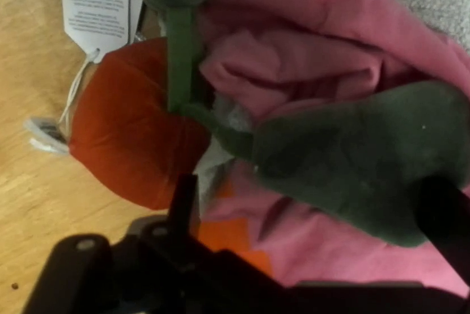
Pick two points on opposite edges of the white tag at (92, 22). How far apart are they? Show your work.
Actual span ≈ 3.1 cm
Edges: (64, 22), (127, 23)
Span in the image = √((127 - 64)² + (23 - 22)²) = 63 px
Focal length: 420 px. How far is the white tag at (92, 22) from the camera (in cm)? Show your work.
Distance from the camera = focal length × actual span / span in the image = 420 × 3.1 / 63 = 20.7 cm
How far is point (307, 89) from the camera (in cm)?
15.1
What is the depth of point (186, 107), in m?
0.17
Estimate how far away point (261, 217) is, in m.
0.16
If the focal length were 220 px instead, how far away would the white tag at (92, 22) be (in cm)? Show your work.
Distance from the camera = focal length × actual span / span in the image = 220 × 3.1 / 63 = 10.8 cm
